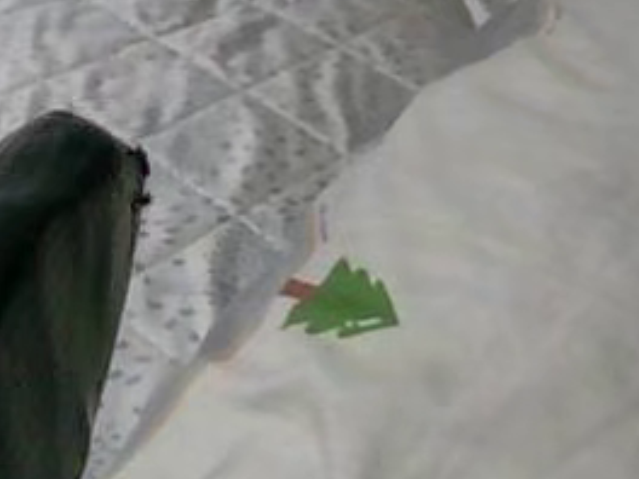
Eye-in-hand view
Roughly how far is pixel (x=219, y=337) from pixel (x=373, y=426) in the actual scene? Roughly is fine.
Approximately 0.10 m.

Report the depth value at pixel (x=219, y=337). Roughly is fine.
Its depth is about 0.41 m.

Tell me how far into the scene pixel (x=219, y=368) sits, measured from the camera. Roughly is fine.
0.38 m or so.

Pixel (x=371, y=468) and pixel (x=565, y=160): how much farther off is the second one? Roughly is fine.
0.07 m farther.

